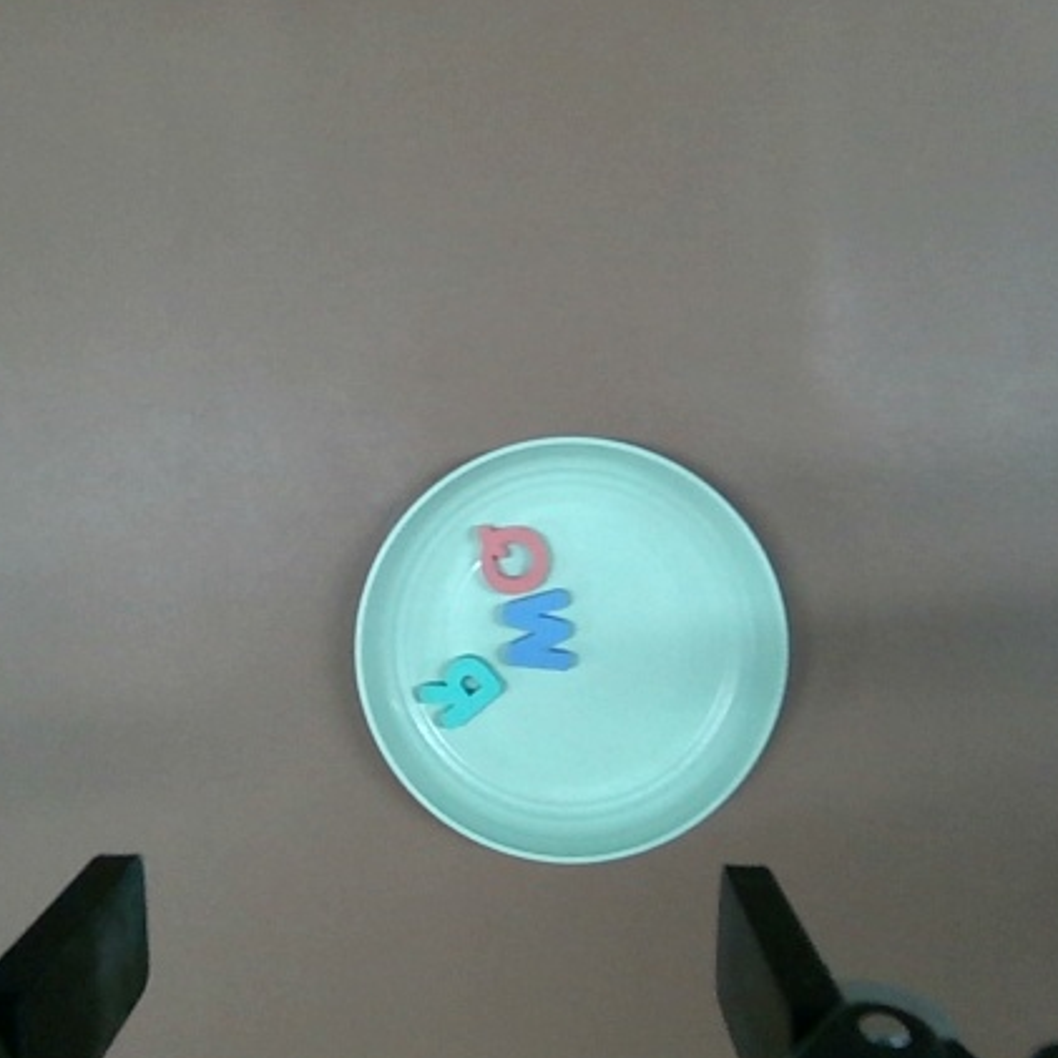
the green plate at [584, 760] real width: 20.0 centimeters.
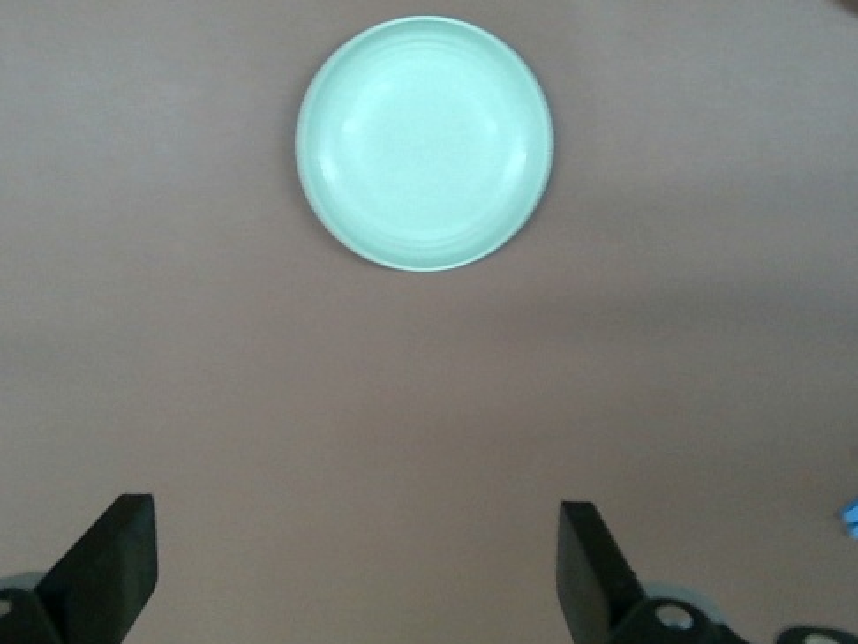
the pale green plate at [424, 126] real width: 20.3 centimeters.
